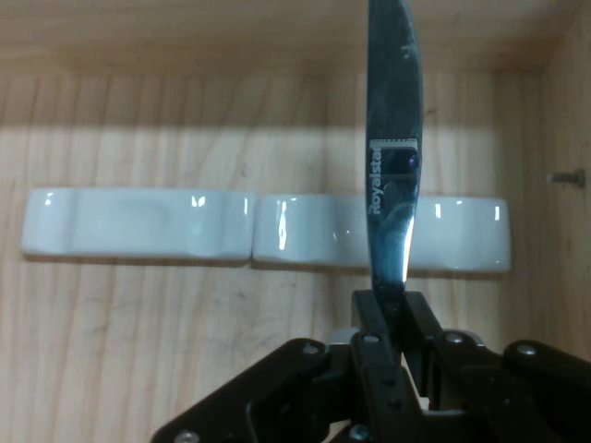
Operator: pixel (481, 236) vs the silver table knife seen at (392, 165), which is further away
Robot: It's pixel (481, 236).
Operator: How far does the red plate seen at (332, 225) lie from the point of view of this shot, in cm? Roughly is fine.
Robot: I can't find the red plate in this picture.
